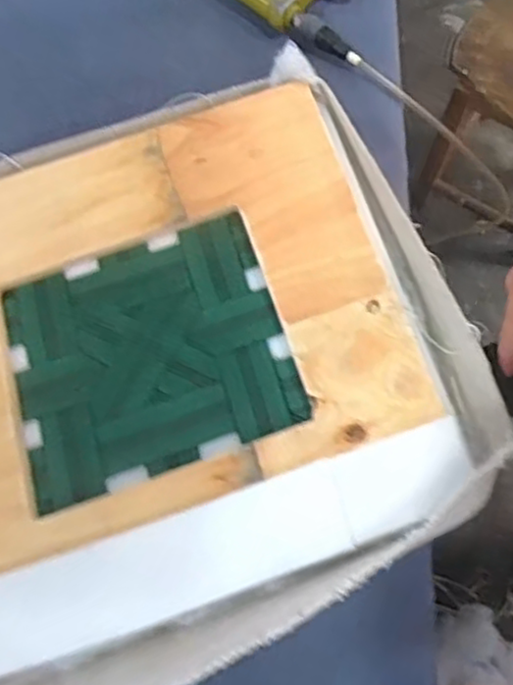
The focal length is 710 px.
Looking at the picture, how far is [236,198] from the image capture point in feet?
2.138

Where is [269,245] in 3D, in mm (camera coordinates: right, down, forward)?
(14, -87, 633)

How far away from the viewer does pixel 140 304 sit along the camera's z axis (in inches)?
25.99

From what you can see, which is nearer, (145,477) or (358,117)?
(145,477)

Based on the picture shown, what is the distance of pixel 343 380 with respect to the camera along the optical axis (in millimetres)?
591

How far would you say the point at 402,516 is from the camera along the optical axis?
21.88 inches

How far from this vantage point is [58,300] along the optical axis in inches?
26.72

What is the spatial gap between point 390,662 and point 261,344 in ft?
0.970

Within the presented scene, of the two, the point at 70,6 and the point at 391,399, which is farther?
the point at 70,6

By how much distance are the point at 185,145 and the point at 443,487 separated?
1.257ft

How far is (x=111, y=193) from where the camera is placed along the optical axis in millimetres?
674

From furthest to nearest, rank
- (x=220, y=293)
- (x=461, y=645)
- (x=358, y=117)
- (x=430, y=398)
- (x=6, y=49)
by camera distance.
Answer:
(x=461, y=645) > (x=6, y=49) > (x=358, y=117) > (x=220, y=293) > (x=430, y=398)

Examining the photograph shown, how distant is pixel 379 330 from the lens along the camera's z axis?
0.593m

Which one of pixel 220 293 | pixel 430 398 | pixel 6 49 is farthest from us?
pixel 6 49

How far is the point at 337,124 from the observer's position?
658 mm

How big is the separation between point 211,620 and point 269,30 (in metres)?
0.591

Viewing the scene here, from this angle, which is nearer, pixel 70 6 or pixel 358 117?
pixel 358 117

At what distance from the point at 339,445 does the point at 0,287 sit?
339 millimetres

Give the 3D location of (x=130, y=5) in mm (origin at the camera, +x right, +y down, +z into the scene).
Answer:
(-143, -397, 839)

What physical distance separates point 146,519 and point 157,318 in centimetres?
17.2

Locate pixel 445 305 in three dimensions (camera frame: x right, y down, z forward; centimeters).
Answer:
(16.6, -3.3, 60.1)

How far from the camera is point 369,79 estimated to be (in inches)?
29.08

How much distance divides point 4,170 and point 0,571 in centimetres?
35.4
